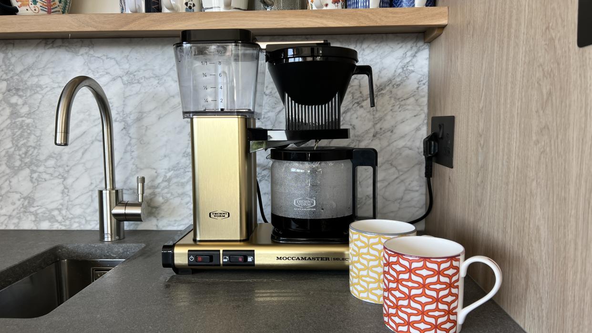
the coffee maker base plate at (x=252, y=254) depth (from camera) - 89cm
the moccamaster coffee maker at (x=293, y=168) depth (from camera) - 92cm
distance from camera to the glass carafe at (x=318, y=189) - 91cm
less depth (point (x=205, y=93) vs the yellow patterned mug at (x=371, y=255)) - The yellow patterned mug at (x=371, y=255)
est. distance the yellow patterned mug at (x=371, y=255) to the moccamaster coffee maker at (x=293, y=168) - 19cm
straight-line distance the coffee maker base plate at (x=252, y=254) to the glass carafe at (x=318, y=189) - 13cm
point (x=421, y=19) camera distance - 98cm
